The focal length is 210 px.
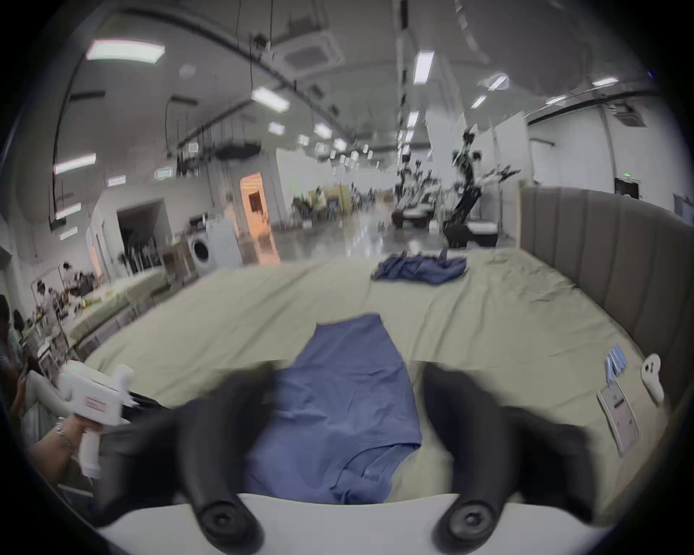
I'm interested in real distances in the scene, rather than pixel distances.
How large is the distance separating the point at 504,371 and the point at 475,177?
2413 mm

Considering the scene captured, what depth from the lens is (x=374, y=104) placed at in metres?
5.825

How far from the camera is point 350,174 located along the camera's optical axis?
7.059m

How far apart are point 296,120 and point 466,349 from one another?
27.800 feet

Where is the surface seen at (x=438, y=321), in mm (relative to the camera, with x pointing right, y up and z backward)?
(231, -109, -476)

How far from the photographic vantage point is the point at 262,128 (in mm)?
6071

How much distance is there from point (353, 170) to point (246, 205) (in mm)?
4211

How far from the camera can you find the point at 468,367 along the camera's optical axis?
32.5 centimetres

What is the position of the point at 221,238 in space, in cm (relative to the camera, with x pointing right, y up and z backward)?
(-186.7, 58.4, -265.7)

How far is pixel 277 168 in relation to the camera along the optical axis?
6.504 m

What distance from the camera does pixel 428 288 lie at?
64.5 centimetres

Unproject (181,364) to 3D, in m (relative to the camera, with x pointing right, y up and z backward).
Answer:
(-0.452, -0.235, -0.411)

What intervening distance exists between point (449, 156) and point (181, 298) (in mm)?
6617

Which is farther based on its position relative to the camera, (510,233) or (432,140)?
(432,140)

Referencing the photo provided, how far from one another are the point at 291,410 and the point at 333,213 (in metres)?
7.150

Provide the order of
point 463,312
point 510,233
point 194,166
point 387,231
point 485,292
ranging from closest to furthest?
1. point 463,312
2. point 485,292
3. point 510,233
4. point 387,231
5. point 194,166

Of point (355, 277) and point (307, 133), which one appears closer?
point (355, 277)

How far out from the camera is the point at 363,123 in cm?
631.1

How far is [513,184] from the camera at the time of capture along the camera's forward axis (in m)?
2.099

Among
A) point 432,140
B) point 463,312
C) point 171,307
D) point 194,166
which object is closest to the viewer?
point 463,312

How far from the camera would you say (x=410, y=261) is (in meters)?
0.773

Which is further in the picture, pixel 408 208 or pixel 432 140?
pixel 432 140

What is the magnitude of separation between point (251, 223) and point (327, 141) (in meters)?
4.212
